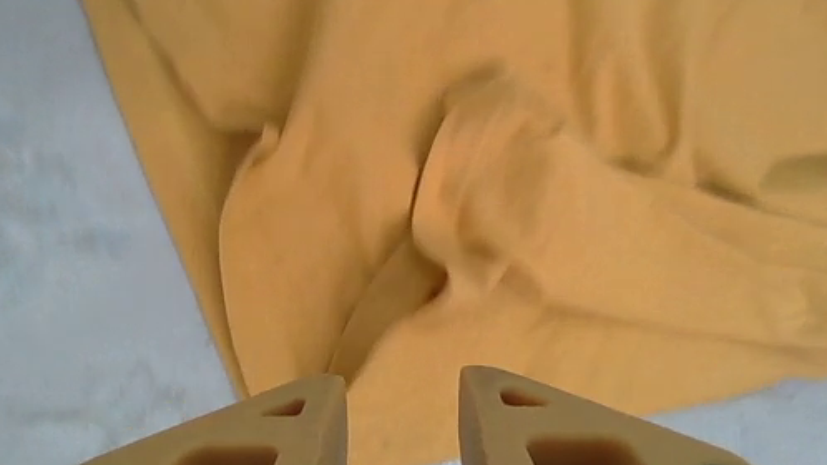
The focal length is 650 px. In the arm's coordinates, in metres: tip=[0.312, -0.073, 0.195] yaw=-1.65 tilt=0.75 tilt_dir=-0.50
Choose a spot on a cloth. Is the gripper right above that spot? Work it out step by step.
Cloth: pixel (528, 73)
Going straight down, the gripper lands at: (237, 337)
Error right in the image ~ 0.135 m
Error up in the image ~ 0.127 m
Image right, in the arm's axes = (cos(yaw), sin(yaw)) = (cos(-1.65), sin(-1.65)) = (-0.079, -0.997)
Image up, in the arm's axes = (-sin(yaw), cos(yaw)) = (0.997, -0.079)
Move = error right * image right + error up * image up = 0.135 * (-0.079, -0.997) + 0.127 * (0.997, -0.079) = (0.116, -0.145) m
New position = tip + move = (0.312, -0.073) + (0.116, -0.145) = (0.428, -0.218) m
Length of the move = sqrt(0.116**2 + (-0.145)**2) = 0.186 m
Lined up (within 0.02 m)? 0.186 >= 0.02, so no
